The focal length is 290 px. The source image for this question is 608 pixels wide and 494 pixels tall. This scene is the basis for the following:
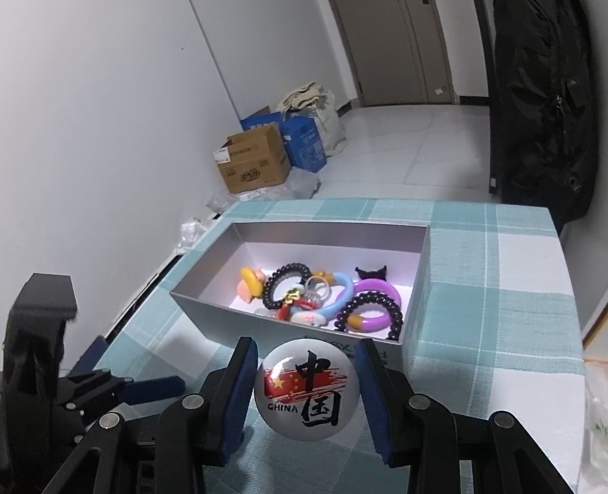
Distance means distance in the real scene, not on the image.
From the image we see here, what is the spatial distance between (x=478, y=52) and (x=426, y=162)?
4.322ft

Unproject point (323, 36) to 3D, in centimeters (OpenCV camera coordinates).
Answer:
(14.8, -170.8, 189.9)

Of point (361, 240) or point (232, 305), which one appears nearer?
point (361, 240)

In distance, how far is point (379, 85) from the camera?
216.1 centimetres

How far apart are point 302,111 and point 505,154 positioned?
3.916ft

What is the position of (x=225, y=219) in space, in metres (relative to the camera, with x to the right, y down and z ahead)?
(-0.116, -0.042, 0.424)

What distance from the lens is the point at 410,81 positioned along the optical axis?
2009mm

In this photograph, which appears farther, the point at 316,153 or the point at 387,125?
the point at 387,125

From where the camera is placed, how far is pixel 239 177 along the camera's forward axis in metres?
1.19

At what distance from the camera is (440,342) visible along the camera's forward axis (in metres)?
0.18

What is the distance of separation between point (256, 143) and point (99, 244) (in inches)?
27.62

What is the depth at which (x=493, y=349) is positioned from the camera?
15.8 centimetres

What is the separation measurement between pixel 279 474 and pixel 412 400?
0.12 m

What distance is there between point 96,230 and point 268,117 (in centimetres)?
88.5

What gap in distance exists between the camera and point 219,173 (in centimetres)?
126.2

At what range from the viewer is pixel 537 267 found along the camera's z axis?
191 millimetres

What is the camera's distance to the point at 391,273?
22.4cm

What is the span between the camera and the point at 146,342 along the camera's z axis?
265 millimetres

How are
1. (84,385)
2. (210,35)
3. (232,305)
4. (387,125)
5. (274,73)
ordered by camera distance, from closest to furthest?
(84,385) → (232,305) → (210,35) → (274,73) → (387,125)

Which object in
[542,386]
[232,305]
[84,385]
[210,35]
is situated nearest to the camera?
[542,386]

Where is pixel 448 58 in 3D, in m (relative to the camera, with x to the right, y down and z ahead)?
(1.094, -1.481, 1.705)

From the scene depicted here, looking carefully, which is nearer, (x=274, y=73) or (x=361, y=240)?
(x=361, y=240)

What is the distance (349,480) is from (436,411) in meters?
0.10
